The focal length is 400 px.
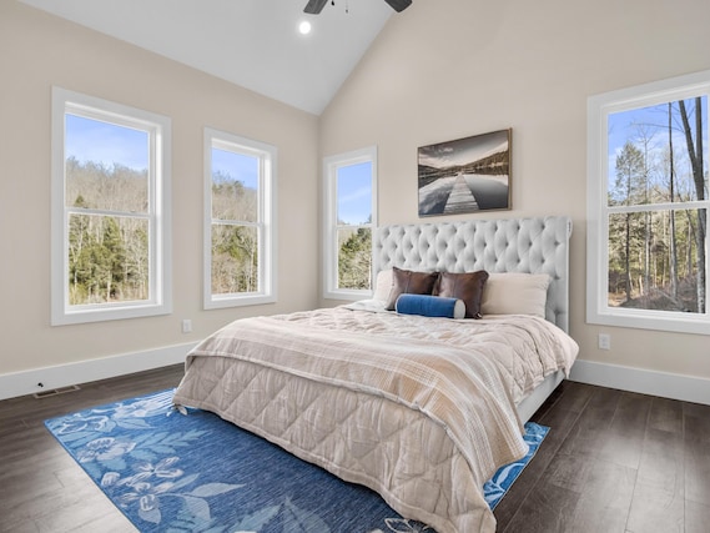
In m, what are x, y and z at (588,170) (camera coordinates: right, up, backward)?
(1.94, 0.80, -3.24)

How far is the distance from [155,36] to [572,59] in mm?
3697

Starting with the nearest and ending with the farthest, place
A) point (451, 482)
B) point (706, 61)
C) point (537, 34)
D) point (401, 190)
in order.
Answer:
point (451, 482)
point (706, 61)
point (537, 34)
point (401, 190)

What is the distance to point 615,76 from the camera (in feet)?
10.3

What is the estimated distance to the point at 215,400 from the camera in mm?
2530

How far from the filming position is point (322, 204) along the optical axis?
5.27 meters

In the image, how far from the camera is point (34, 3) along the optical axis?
10.1 ft

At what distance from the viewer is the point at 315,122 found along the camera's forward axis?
17.3 ft

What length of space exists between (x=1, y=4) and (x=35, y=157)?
1.09m

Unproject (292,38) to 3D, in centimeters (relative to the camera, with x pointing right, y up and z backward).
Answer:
(-66, 245, -426)

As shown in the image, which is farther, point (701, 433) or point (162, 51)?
point (162, 51)

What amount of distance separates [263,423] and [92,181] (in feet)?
8.98

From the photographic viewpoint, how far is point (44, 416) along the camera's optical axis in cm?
266

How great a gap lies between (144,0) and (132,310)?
2667 millimetres

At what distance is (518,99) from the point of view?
3.63 m

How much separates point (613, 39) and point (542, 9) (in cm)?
71

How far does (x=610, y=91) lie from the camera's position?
3.15 m

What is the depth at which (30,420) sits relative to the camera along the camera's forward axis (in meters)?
2.59

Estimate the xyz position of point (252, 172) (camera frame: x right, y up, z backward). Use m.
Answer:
(-1.22, 1.12, -4.75)

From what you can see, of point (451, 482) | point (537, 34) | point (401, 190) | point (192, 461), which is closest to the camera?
point (451, 482)

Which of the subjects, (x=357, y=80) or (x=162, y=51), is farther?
(x=357, y=80)

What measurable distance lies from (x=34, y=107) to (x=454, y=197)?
365cm

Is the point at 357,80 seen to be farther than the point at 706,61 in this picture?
Yes
